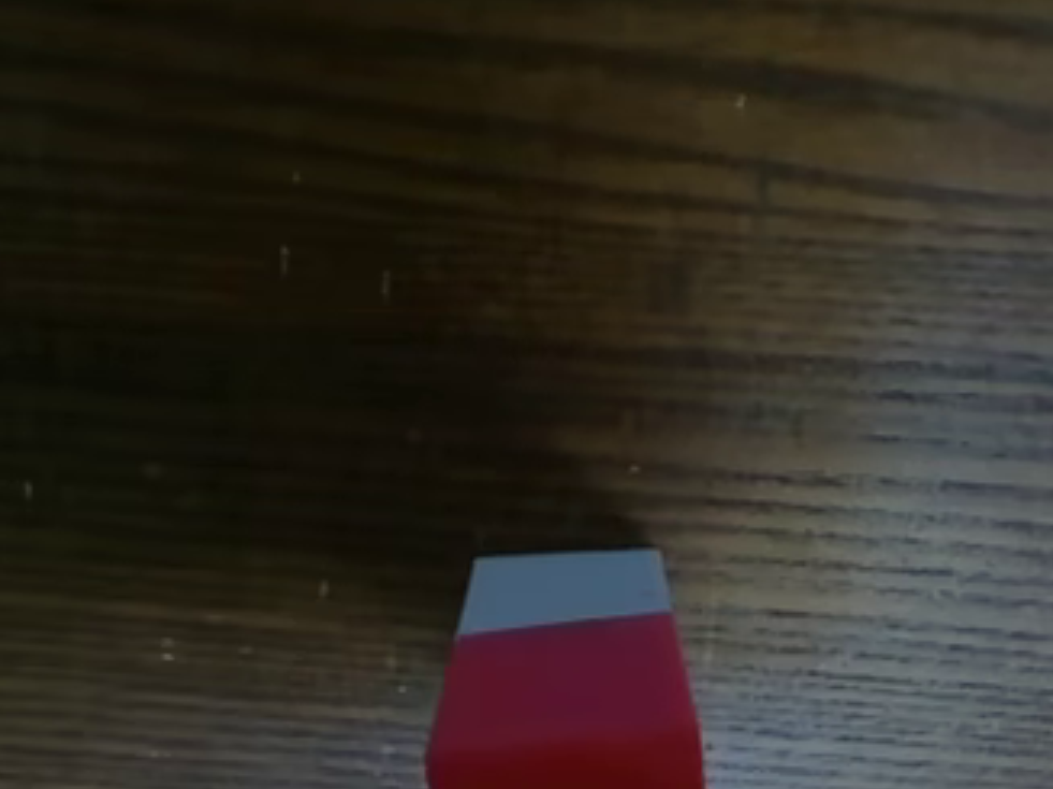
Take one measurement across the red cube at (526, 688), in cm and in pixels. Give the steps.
True size: about 2.7 cm
Edges: (441, 703), (685, 662)
Size in pixels = sqrt((685 - 441)^2 + (703 - 662)^2) = 247 px
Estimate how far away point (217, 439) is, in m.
0.14
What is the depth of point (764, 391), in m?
0.14
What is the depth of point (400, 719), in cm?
15.2
